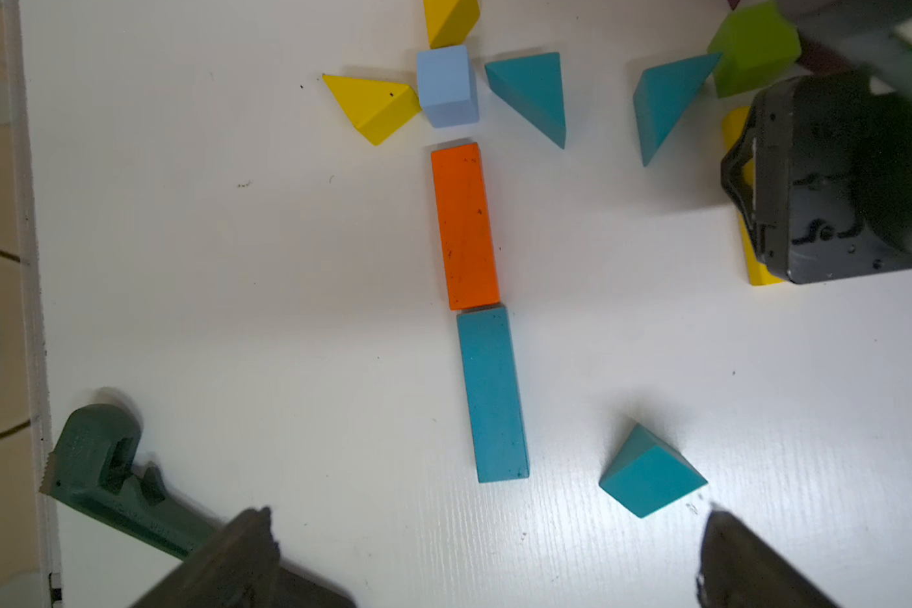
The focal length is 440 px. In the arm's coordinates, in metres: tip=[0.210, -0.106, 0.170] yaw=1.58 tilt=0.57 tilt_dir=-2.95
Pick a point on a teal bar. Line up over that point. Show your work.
Teal bar: at (491, 395)
Going straight down, the gripper lands at: (517, 408)
Offset right in the image ≈ -0.014 m
Offset up in the image ≈ 0.007 m
Image right, in the arm's axes = (cos(yaw), sin(yaw)) = (cos(1.58), sin(1.58)) = (-0.009, 1.000)
Image up, in the arm's axes = (-sin(yaw), cos(yaw)) = (-1.000, -0.009)
Move = offset right × image right + offset up × image up = -0.014 × (-0.009, 1.000) + 0.007 × (-1.000, -0.009) = (-0.007, -0.014) m
Target = tip + move = (0.210, -0.106) + (-0.007, -0.014) = (0.203, -0.120) m
Distance to move = √((-0.007)² + (-0.014)²) = 0.016 m
Already lined up (within 0.02 m)? 0.016 < 0.02, so yes
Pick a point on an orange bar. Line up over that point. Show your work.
Orange bar: at (465, 225)
Going straight down, the gripper lands at: (517, 408)
Offset right in the image ≈ -0.029 m
Offset up in the image ≈ 0.097 m
Image right, in the arm's axes = (cos(yaw), sin(yaw)) = (cos(1.58), sin(1.58)) = (-0.009, 1.000)
Image up, in the arm's axes = (-sin(yaw), cos(yaw)) = (-1.000, -0.009)
Move = offset right × image right + offset up × image up = -0.029 × (-0.009, 1.000) + 0.097 × (-1.000, -0.009) = (-0.097, -0.030) m
Target = tip + move = (0.210, -0.106) + (-0.097, -0.030) = (0.113, -0.136) m
Distance to move = √((-0.097)² + (-0.030)²) = 0.102 m
Already lined up (within 0.02 m)? 0.102 ≥ 0.02, so no
